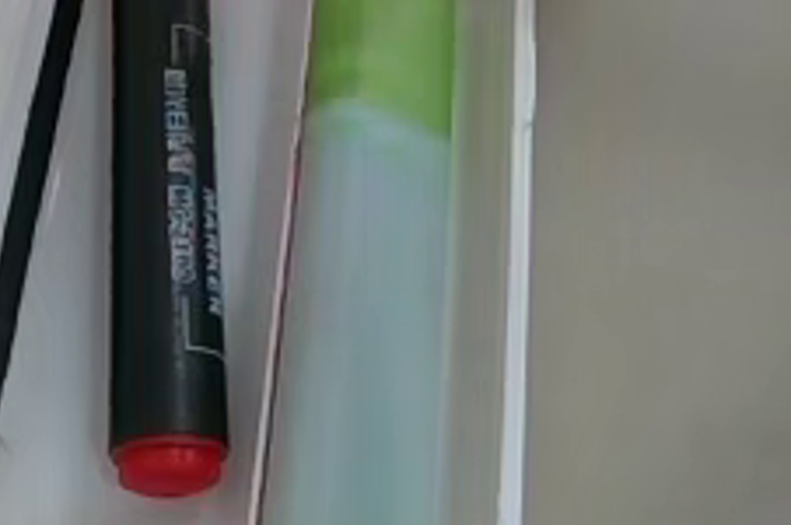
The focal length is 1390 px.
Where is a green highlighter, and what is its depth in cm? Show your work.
Position in the image: (355, 484)
Endpoints: (289, 293), (446, 301)
Apparent span = sqrt((446 - 289)**2 + (301 - 293)**2) = 157 px
Actual span ~ 2.6 cm
Depth = focal length * actual span / apparent span = 1390 * 2.6 / 157 = 23.0 cm
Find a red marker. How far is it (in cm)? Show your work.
Position in the image: (166, 288)
Endpoints: (113, 169), (211, 169)
Apparent span = 211 - 113 = 98 px
Actual span ~ 1.6 cm
Depth = focal length * actual span / apparent span = 1390 * 1.6 / 98 = 22.7 cm
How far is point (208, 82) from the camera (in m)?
0.242
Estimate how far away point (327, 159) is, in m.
0.238
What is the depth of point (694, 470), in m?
0.211
